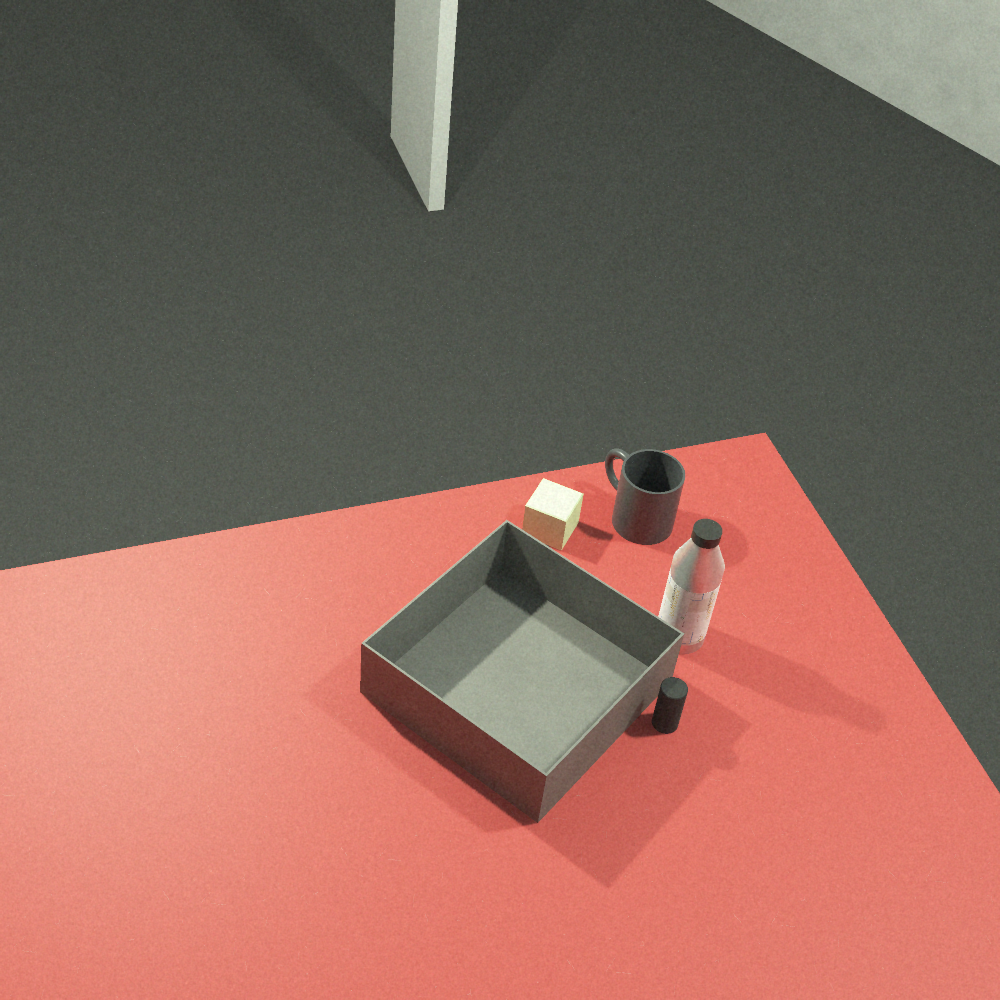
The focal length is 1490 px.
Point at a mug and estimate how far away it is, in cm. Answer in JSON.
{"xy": [640, 506], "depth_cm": 167.9}
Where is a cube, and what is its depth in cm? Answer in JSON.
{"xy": [552, 513], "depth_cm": 167.4}
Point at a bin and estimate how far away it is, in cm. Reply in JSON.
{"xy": [519, 667], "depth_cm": 157.8}
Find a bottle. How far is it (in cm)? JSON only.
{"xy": [694, 584], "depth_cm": 153.2}
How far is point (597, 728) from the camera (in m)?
1.448
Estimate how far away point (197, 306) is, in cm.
311.2
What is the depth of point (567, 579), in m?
1.602
